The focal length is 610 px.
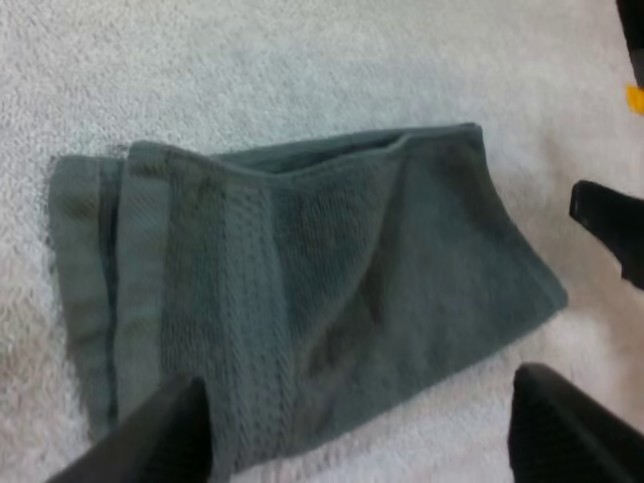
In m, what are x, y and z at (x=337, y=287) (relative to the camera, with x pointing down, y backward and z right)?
(0.016, -0.287, 0.001)

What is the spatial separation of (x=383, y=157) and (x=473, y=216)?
0.082m

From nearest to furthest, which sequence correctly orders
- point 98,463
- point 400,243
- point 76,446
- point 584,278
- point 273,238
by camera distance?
point 98,463
point 76,446
point 273,238
point 400,243
point 584,278

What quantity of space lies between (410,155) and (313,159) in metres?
0.070

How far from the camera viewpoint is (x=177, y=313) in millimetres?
242

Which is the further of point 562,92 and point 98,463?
point 562,92

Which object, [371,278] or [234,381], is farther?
[371,278]

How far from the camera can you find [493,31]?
0.437 m

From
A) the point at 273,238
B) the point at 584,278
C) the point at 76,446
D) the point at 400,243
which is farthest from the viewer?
the point at 584,278

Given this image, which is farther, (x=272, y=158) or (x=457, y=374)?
(x=457, y=374)

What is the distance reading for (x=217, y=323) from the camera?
25.0 cm

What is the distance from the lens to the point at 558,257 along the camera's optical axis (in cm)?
43.8

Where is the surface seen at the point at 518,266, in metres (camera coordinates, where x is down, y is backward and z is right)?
(0.008, -0.387, 0.115)

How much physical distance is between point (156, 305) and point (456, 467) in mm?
189

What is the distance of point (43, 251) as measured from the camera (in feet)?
0.710

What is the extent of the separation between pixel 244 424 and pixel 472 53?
0.961ft

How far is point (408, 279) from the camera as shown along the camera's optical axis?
32.7cm

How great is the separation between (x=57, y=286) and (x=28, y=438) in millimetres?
51

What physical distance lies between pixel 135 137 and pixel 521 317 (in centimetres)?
25.2

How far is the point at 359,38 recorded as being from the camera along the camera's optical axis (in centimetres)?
34.4

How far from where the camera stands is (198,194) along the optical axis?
0.253 m

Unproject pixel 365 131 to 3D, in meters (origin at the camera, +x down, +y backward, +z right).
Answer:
(-0.066, -0.333, 0.016)

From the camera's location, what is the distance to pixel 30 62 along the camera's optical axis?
8.82 inches
